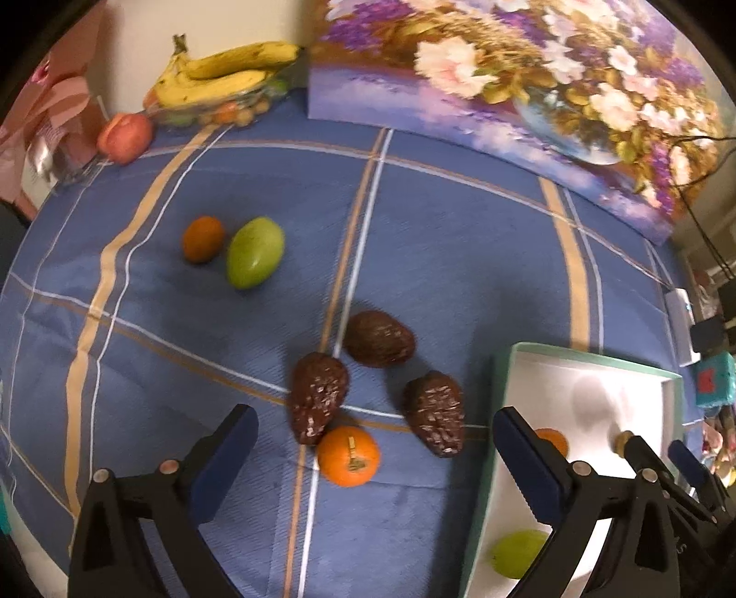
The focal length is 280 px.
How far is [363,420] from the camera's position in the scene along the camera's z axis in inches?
6.62

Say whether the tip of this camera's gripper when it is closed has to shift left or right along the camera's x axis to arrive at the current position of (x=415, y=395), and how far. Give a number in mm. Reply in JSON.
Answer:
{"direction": "right", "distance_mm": 24}

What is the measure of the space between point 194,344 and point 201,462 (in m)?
0.13

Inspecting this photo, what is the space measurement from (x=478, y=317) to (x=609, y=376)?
0.16m

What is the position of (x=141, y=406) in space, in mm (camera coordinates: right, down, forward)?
(-169, 61, 149)

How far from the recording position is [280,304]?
0.19m

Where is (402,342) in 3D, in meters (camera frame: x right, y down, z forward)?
(0.018, 0.011, 0.166)

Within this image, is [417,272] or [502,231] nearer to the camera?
[417,272]

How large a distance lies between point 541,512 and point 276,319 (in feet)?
0.59

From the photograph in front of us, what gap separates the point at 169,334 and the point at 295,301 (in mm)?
101

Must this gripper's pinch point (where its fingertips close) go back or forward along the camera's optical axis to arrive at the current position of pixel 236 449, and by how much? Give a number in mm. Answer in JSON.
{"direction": "back", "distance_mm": 48}

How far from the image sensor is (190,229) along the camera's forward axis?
17.2 centimetres

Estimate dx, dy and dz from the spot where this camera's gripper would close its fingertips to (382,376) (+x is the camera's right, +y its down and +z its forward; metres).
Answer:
(0.007, 0.000, 0.047)

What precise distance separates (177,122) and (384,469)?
1.478 ft

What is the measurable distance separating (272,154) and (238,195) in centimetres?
6.2

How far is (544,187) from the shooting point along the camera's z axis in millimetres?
264

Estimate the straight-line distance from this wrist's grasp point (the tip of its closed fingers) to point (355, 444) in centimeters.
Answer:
3.0

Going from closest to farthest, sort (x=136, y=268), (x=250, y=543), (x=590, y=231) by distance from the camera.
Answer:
(x=250, y=543), (x=136, y=268), (x=590, y=231)

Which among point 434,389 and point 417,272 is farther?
point 417,272

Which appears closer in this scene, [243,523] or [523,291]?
[243,523]

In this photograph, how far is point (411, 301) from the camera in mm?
195

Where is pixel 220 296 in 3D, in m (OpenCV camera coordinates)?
(-0.110, -0.019, 0.182)

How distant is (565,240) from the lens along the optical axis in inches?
9.16

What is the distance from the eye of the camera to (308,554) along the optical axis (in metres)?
0.13

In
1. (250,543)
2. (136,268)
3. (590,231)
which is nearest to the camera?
(250,543)

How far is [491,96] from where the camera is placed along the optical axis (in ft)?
0.68

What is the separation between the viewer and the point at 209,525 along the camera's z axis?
5.11 inches
